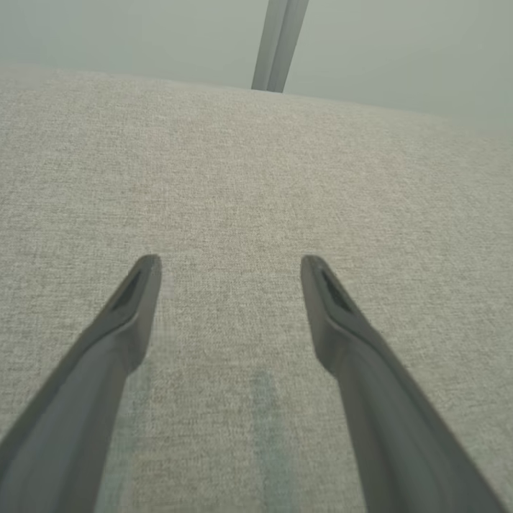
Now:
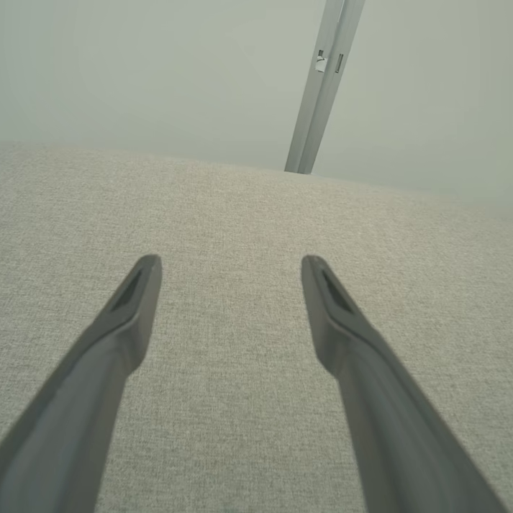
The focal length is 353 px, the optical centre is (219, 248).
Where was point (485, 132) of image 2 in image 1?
[483, 40]
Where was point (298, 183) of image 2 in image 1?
[272, 103]
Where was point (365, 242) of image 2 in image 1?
[373, 187]
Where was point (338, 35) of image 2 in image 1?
out of view
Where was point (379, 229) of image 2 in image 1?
[388, 166]
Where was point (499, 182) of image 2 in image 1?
[491, 101]
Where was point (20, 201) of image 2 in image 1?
out of view
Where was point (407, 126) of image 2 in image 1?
[396, 32]
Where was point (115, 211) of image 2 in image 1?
out of view
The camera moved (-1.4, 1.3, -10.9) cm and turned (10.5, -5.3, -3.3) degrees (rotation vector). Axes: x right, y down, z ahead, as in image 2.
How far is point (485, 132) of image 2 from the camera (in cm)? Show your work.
In image 1: (483, 40)
Lens distortion: too large to triangulate
Estimated depth ~ 70.0 cm
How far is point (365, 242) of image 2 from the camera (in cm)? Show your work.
In image 1: (373, 187)
Lens distortion: small
Without the rotation = (373, 187) rotated by (-10.5, 5.3, 3.3) degrees = (413, 261)
Disparity in x = 413 - 365 = 48 px
Pixels from centre = 413 - 219 = 194 px
Depth = (focal length * move right - pixels from centre * move ahead) / disparity = (353 * (-1.4) - 194 * (-10.9)) / 48 = (-494.2 - (-2114.6)) / 48 = 1620.4 / 48 = 33.8 cm
